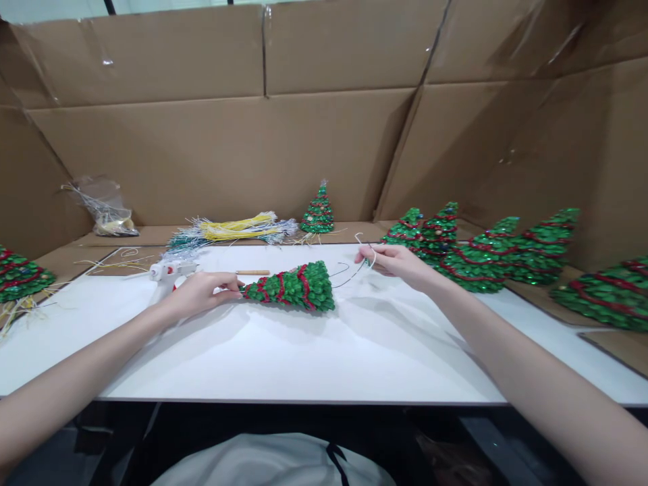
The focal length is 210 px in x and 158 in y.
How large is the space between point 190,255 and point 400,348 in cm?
46.1

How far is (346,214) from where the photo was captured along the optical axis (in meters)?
0.767

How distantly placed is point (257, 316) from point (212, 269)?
7.19 inches

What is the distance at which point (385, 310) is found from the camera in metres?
0.393

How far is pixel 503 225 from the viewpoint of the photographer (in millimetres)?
425

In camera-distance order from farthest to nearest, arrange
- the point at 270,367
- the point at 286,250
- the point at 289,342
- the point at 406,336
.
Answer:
the point at 286,250, the point at 406,336, the point at 289,342, the point at 270,367

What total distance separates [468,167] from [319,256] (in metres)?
0.533

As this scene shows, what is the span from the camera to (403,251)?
0.367 m

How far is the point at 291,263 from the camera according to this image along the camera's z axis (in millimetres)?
488

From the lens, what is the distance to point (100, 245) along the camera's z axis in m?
0.439

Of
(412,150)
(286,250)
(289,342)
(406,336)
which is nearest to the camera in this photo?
(289,342)

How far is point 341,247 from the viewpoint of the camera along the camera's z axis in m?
0.583

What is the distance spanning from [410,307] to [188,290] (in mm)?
359

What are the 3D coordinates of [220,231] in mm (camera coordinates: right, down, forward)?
(-277, -44, 522)

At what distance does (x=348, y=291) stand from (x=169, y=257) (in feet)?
1.379

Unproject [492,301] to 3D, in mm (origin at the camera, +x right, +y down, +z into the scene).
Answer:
(271, 130, 466)

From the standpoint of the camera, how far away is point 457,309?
31.9 cm

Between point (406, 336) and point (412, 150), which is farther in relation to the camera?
point (412, 150)

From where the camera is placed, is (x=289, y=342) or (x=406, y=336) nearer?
(x=289, y=342)

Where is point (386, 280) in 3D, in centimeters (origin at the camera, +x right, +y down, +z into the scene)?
(11.2, 9.6, 46.6)

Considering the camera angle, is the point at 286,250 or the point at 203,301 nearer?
the point at 203,301

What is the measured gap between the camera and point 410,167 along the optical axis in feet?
2.241

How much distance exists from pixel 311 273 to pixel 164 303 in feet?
0.705
